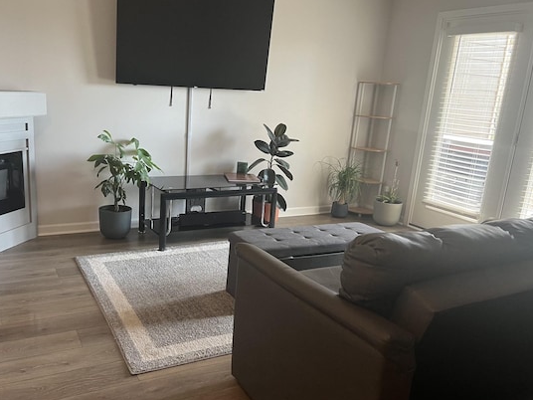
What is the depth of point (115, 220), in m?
4.156
